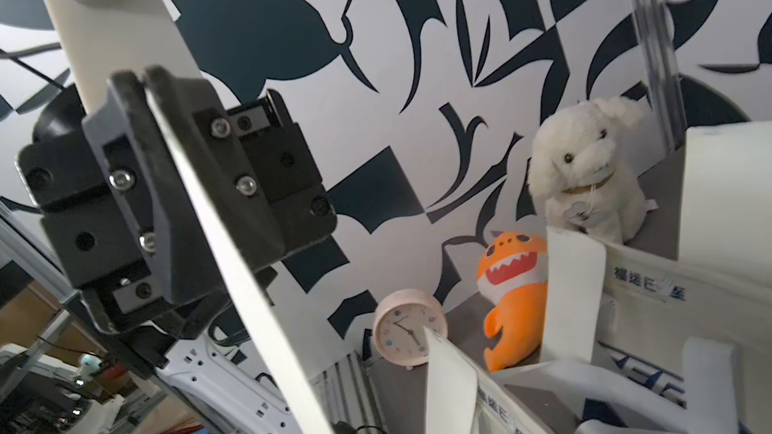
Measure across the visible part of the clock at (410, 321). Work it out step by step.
True size: about 13.6 cm
Opposite edges: (384, 357), (431, 295)
Size in pixels = sqrt((431 - 384)^2 + (357 - 295)^2) = 78 px
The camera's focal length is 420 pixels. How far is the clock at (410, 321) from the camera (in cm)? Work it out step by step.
Distance from the camera = focal length * true size / size in pixels = 420 * 13.6 / 78 = 73.2 cm
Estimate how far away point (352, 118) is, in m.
0.691
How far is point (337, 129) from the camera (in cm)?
69.3
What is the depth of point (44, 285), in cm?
67.8
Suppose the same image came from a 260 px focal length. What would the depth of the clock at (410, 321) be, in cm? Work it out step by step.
Distance from the camera = focal length * true size / size in pixels = 260 * 13.6 / 78 = 45.3 cm
